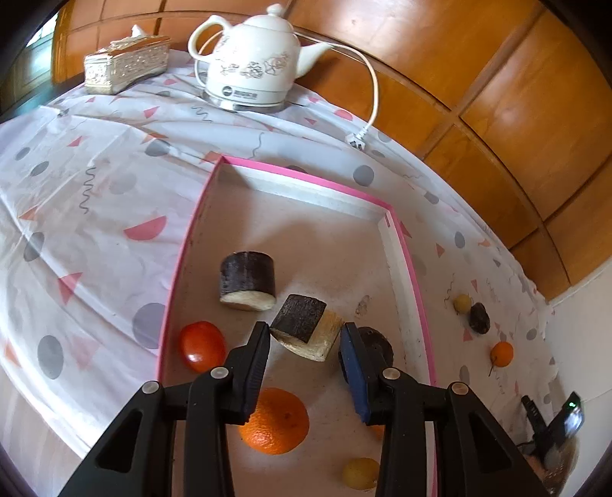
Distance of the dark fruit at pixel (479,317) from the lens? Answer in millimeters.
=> Looks like 247 mm.
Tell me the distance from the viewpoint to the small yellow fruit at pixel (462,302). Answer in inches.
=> It's 9.9 in away.
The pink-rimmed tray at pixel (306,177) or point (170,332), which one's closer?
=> Point (170,332) is nearer.
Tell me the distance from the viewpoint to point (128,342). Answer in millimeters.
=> 111 mm.
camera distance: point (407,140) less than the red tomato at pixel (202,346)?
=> no
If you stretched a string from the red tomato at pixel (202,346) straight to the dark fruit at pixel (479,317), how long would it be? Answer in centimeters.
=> approx 32.2 cm
